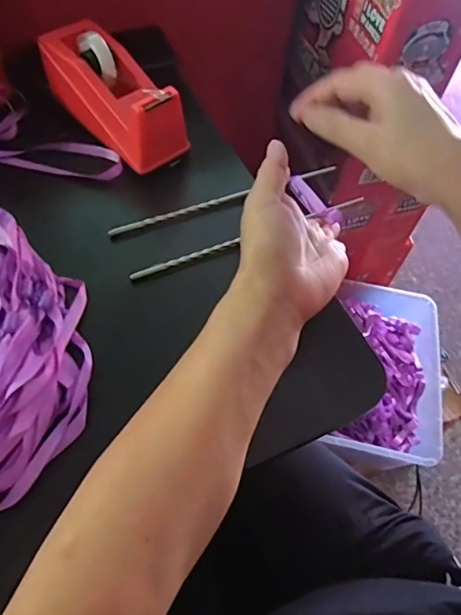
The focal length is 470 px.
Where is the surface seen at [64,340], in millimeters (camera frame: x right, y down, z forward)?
(-118, 23, 337)

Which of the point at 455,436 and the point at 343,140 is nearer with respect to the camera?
the point at 343,140

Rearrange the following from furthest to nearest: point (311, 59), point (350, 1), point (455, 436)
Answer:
1. point (455, 436)
2. point (311, 59)
3. point (350, 1)

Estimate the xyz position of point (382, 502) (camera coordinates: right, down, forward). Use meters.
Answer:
(0.160, 0.205, 0.498)

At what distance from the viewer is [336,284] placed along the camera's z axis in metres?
0.331

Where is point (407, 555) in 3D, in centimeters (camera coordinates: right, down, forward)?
(16.6, 23.4, 44.5)

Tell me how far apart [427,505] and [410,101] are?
1.024m

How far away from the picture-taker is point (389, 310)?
2.868 ft

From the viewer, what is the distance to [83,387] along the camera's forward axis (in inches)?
12.89

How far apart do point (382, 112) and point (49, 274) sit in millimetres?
266

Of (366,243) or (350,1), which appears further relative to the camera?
(366,243)

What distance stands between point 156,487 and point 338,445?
1.587 ft

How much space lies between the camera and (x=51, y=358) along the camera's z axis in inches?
12.70

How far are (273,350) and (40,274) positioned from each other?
18.9cm

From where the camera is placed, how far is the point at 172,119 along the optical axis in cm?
42.6

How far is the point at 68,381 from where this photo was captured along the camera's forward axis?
324 mm

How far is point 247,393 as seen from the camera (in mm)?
287

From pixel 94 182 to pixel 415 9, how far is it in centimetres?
35.9

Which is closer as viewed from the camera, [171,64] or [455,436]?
[171,64]

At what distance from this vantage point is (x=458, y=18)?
496 millimetres

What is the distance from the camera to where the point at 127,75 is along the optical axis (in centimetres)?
43.5

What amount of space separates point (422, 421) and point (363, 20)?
579mm

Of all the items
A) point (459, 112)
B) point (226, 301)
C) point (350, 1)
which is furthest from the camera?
point (459, 112)
